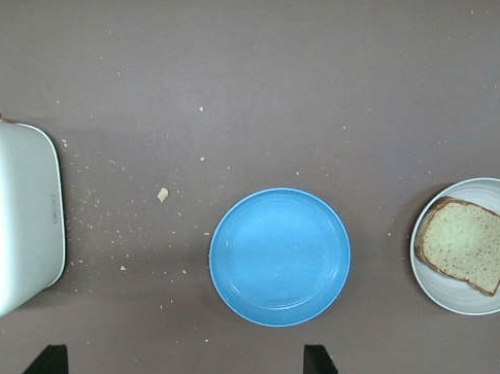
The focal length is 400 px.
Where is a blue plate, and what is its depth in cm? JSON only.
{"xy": [278, 249], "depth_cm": 57.5}
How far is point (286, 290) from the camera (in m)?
0.581
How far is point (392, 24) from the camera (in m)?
0.553
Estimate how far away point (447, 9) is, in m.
0.552
